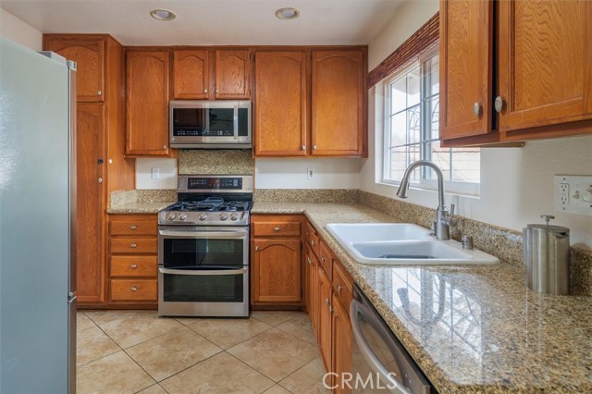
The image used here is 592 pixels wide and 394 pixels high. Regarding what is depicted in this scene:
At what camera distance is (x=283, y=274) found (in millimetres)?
2693

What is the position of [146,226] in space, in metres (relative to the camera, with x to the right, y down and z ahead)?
(-1.21, 0.24, 2.67)

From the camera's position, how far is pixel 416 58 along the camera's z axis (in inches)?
76.7

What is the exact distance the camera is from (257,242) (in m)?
2.66

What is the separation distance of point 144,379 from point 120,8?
238cm

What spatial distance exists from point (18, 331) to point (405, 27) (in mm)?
2393

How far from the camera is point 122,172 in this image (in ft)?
9.61

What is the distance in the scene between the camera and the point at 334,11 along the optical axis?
7.56 feet

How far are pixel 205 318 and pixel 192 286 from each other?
0.92ft

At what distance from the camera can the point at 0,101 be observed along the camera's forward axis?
884mm

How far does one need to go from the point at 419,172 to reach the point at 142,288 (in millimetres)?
2320

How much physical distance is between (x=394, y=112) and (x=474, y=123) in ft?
5.56

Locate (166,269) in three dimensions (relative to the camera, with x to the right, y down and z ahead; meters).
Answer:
(-1.02, 0.57, 2.60)

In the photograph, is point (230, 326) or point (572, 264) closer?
point (572, 264)

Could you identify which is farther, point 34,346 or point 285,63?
point 285,63

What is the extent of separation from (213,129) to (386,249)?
1.92 meters

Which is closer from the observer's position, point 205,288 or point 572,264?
point 572,264

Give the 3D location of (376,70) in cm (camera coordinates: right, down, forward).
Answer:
(64, -99, 258)

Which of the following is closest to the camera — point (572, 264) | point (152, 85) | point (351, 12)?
point (572, 264)

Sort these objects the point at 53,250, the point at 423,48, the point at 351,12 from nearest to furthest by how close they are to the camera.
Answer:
1. the point at 53,250
2. the point at 423,48
3. the point at 351,12

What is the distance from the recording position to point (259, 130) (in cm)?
289

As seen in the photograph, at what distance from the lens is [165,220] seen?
260cm

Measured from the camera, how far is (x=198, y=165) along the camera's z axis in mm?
3176
